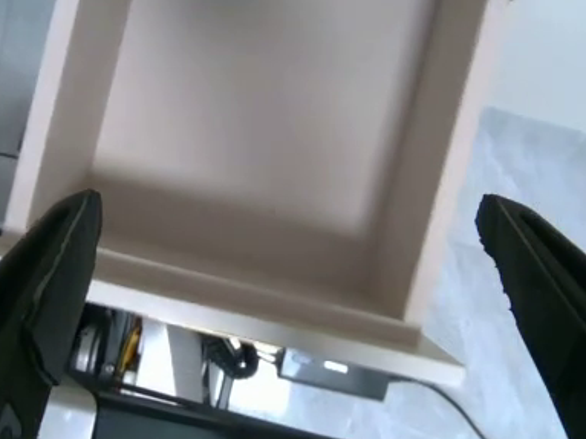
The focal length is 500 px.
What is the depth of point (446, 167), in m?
0.416
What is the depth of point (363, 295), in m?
0.519
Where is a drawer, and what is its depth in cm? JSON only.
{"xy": [263, 77], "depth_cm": 54.6}
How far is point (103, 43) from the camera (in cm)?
49.4
